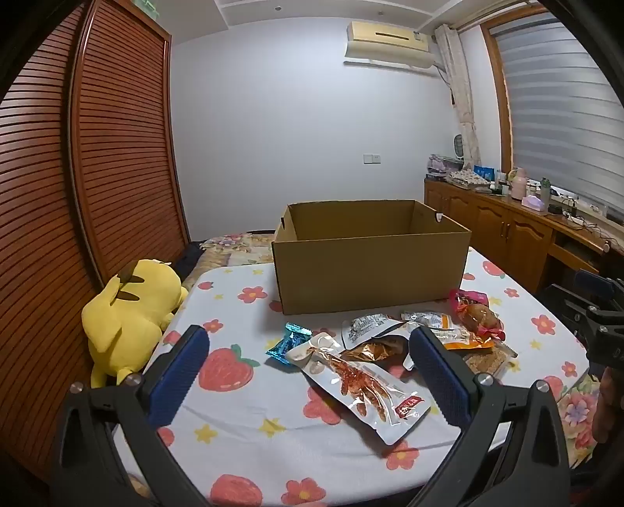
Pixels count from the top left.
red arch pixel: not in view
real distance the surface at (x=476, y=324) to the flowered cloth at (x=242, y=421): 13 inches
